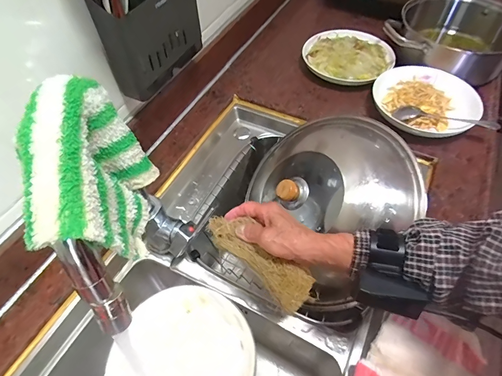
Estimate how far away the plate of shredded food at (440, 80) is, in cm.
65.1
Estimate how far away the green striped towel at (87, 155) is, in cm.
24.2
